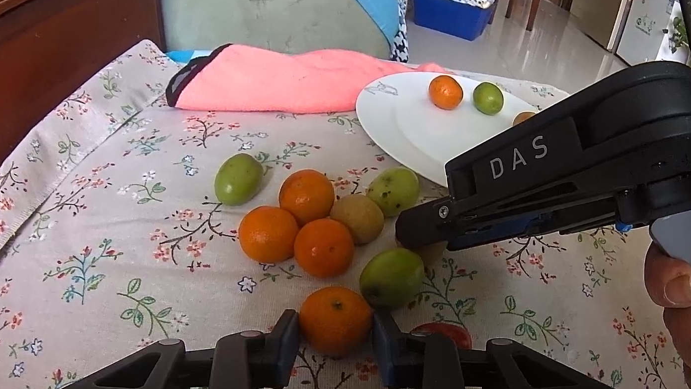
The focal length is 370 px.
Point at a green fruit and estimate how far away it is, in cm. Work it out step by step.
Position in the image: (239, 177)
Edges: (224, 203), (252, 158)
Size in the image = √((252 - 224)² + (203 - 158)²) = 53 px
Actual size ≈ 3.3 cm
Distance from the camera = focal length · actual size / size in the image = 370 · 3.3 / 53 = 23.0 cm
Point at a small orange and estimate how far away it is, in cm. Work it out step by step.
Position in the image: (334, 316)
Edges: (307, 341), (362, 297)
Size in the image = √((362 - 307)² + (341 - 297)²) = 70 px
Actual size ≈ 2.8 cm
Distance from the camera = focal length · actual size / size in the image = 370 · 2.8 / 70 = 14.8 cm
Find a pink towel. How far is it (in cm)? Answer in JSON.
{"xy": [239, 78], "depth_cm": 31.1}
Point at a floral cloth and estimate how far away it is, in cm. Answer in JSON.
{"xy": [98, 246], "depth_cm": 19.7}
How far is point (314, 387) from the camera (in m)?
0.154
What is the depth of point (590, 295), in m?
0.195
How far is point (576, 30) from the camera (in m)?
2.476
